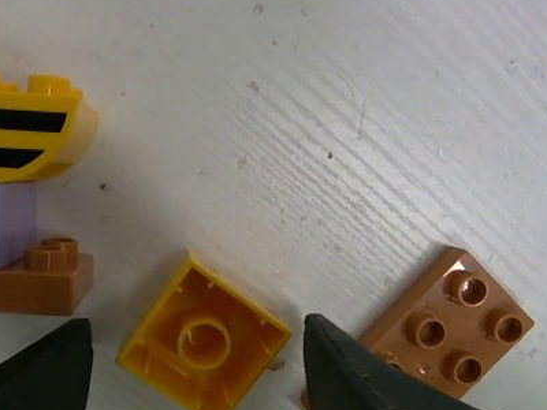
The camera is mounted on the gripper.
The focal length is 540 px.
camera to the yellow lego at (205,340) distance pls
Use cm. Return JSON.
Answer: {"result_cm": 14}
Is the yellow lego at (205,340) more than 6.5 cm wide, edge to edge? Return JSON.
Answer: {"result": false}
